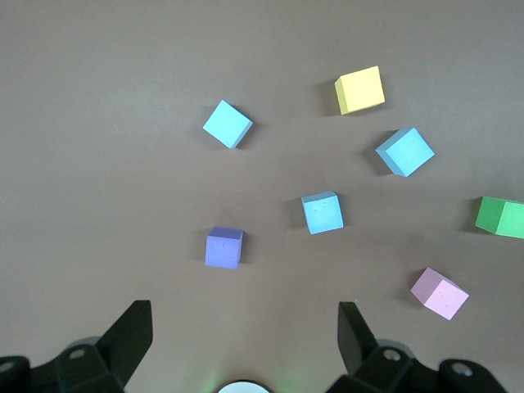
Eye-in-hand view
<question>On the horizontal interval spanning the centers of the purple cube located at [224, 241] and the pink block located at [437, 292], which end, right or left, is the purple cube located at [224, 241] at?</question>
<answer>Left.</answer>
<question>If someone pokes the right side of the green block located at [501, 216] from the camera's perspective, does it slide farther or closer with respect to the yellow cube located at [359, 89]?</question>
<answer>Closer.</answer>
<question>Discarding the one that sits lower in the picture, which of the pink block located at [437, 292] or the light blue cube located at [404, 151] is kept?</question>
<answer>The light blue cube.</answer>
<question>Imagine a barrier running down the left edge of the frame. Which would be nearer to it sideways, the green block located at [501, 216] or the light blue cube located at [404, 151]?</question>
<answer>The light blue cube.</answer>
<question>After mirroring the image left-to-right, would the pink block located at [437, 292] sit to the right or left of the purple cube located at [224, 241]?</question>
<answer>Left.</answer>
